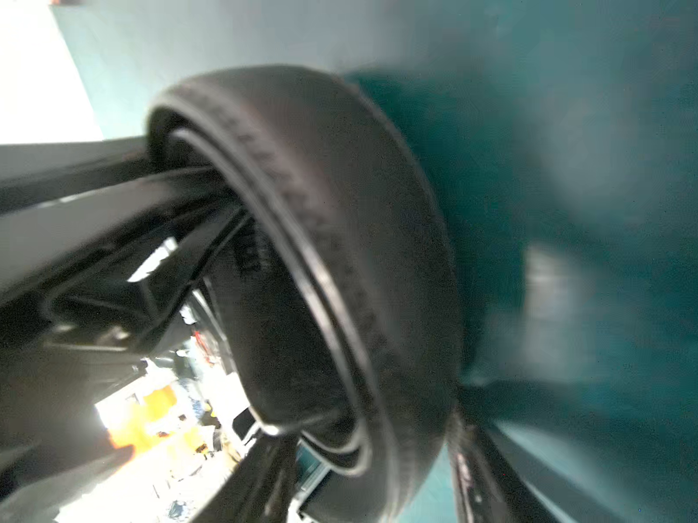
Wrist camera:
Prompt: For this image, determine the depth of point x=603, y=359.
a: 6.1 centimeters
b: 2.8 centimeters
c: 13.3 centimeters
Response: a

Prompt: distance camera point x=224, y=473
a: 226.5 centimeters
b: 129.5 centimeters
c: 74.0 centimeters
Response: b

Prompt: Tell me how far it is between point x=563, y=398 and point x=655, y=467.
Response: 2.0 centimeters

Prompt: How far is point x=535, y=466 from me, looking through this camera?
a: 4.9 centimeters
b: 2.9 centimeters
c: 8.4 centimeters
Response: c

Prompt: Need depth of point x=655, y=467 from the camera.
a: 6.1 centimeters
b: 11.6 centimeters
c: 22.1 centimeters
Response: a

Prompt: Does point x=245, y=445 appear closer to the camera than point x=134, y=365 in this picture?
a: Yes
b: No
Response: b

